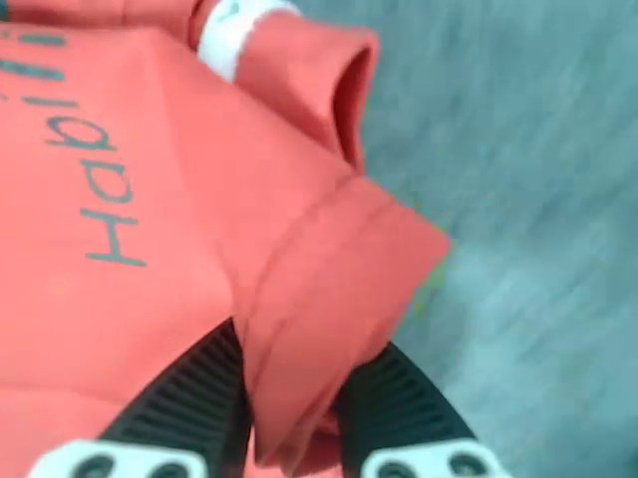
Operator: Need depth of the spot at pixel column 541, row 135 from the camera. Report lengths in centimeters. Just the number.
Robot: 13
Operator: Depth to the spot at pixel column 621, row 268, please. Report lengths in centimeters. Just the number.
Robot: 14
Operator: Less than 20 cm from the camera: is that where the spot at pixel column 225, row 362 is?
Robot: Yes
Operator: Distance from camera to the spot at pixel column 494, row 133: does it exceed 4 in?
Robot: Yes
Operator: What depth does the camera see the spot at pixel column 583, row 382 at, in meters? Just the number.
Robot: 0.16
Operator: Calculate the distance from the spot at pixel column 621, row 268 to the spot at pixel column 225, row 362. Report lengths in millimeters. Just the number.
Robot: 124
